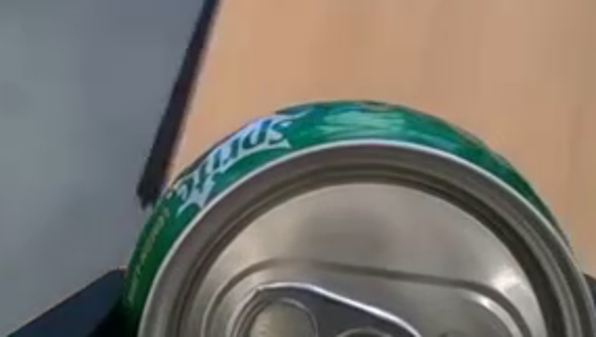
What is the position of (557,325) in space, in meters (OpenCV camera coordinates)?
(0.034, 0.021, 0.091)

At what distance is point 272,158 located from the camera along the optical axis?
0.303 ft

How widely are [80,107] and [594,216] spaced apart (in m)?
1.373

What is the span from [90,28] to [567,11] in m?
1.413

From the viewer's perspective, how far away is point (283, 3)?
1.094 ft

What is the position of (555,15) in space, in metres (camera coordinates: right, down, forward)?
(0.113, -0.067, 0.308)

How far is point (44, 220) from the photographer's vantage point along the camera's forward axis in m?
1.431

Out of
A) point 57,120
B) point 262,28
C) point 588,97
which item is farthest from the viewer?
point 57,120

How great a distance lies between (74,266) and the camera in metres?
1.387

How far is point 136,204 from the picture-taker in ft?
4.627

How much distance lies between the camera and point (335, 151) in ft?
0.300

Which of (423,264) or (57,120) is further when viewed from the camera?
(57,120)

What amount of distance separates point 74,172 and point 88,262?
207 millimetres

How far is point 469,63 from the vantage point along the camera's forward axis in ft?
1.012

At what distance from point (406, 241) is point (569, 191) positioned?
21.3cm

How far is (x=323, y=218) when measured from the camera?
9.4cm

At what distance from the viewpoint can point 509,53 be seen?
307 millimetres

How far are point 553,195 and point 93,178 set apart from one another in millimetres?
1282

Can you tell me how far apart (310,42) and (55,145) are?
128.1 centimetres

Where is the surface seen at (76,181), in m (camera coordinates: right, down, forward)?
(-0.484, 0.027, 1.448)

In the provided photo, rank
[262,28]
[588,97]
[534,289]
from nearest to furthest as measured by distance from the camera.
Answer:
[534,289] → [588,97] → [262,28]

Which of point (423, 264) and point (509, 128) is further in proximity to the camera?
point (509, 128)

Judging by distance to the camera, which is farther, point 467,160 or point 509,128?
point 509,128
